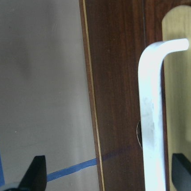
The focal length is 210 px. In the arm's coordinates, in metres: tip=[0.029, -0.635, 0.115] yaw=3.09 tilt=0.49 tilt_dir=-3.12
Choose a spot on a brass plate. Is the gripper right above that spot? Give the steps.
Brass plate: at (182, 89)
Going straight down, the gripper lands at: (58, 124)
Error right in the picture ≈ 0.036 m
Error up in the picture ≈ 0.055 m
Picture right, in the arm's axes = (cos(yaw), sin(yaw)) = (cos(3.09), sin(3.09)) = (-0.999, 0.052)
Picture up, in the arm's axes = (-sin(yaw), cos(yaw)) = (-0.052, -0.999)
Move = error right × picture right + error up × picture up = 0.036 × (-0.999, 0.052) + 0.055 × (-0.052, -0.999) = (-0.039, -0.053) m
Goal = tip + move = (0.029, -0.635) + (-0.039, -0.053) = (-0.010, -0.688) m
Length of the move = √((-0.039)² + (-0.053)²) = 0.066 m
Lined up (within 0.02 m)? 0.066 ≥ 0.02, so no
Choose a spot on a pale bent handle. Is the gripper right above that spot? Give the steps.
Pale bent handle: at (150, 111)
Going straight down, the gripper lands at: (58, 124)
Error right in the picture ≈ 0.008 m
Error up in the picture ≈ 0.043 m
Picture right, in the arm's axes = (cos(yaw), sin(yaw)) = (cos(3.09), sin(3.09)) = (-0.999, 0.052)
Picture up, in the arm's axes = (-sin(yaw), cos(yaw)) = (-0.052, -0.999)
Move = error right × picture right + error up × picture up = 0.008 × (-0.999, 0.052) + 0.043 × (-0.052, -0.999) = (-0.010, -0.043) m
Goal = tip + move = (0.029, -0.635) + (-0.010, -0.043) = (0.019, -0.678) m
Length of the move = √((-0.010)² + (-0.043)²) = 0.044 m
Lined up (within 0.02 m)? 0.044 ≥ 0.02, so no
